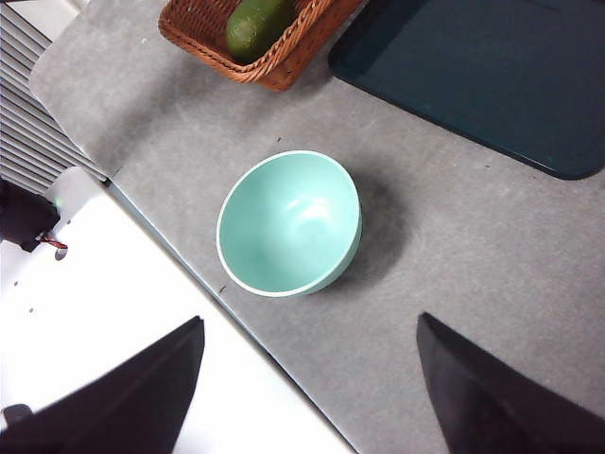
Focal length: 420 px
Among the avocado @ [253, 26] and the bowl @ [290, 224], the end effector's fingertips are closer to the bowl.
The side-to-side move that centers the gripper on the flat dark tray @ [482, 77] is 15 centimetres to the right.
As shown by the wrist cam, the gripper reaches the flat dark tray @ [482, 77] in aim by moving up.
